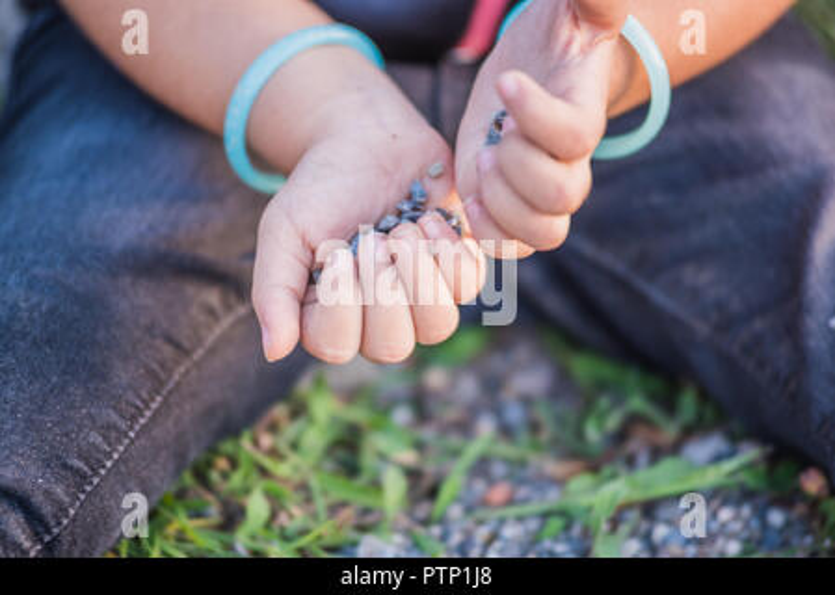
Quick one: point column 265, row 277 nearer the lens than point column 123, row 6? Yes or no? yes
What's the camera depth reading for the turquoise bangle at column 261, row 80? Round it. roughly 38 centimeters
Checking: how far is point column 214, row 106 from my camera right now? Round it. roughly 40 centimeters
